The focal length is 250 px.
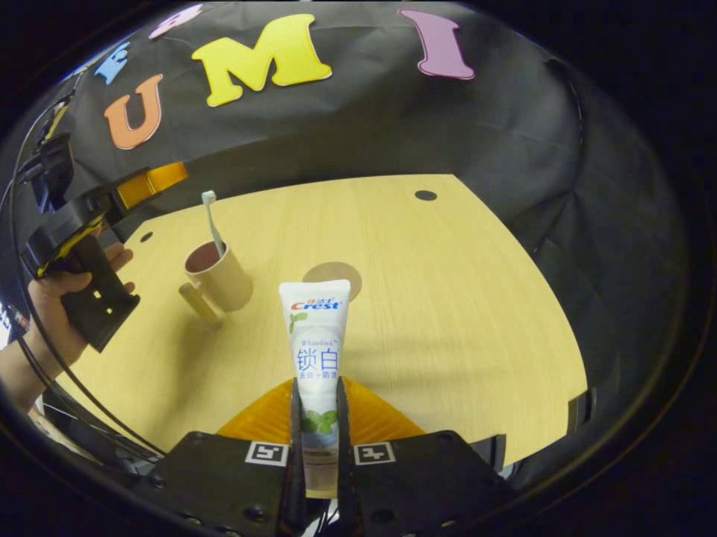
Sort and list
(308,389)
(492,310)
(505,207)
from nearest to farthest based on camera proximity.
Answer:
(308,389) → (492,310) → (505,207)

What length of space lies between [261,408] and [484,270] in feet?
1.247

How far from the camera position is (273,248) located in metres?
0.429

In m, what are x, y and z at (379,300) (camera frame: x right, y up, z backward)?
(0.030, -0.051, -0.330)

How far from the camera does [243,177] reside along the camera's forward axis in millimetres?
608

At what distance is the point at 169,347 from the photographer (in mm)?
267

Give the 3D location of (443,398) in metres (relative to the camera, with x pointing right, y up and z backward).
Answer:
(0.102, -0.163, -0.221)

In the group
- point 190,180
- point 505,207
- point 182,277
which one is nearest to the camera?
point 182,277

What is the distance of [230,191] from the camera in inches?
24.87

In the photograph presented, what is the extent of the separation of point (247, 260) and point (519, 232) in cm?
87.0

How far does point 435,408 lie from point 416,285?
197mm

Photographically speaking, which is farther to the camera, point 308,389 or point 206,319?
point 206,319

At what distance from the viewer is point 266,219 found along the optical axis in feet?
1.679

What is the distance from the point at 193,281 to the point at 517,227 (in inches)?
36.49

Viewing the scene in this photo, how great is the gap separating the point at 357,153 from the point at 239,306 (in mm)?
522

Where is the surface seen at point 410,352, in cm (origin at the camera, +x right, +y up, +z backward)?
(6.6, -11.4, -27.0)

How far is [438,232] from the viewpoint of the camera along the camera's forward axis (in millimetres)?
440

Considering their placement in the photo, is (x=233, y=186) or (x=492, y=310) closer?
(x=492, y=310)

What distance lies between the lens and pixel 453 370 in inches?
9.73

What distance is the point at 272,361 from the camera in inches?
10.37

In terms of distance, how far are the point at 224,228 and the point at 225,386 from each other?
0.421m

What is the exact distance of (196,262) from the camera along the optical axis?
0.296 m

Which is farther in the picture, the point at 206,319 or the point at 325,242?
the point at 325,242
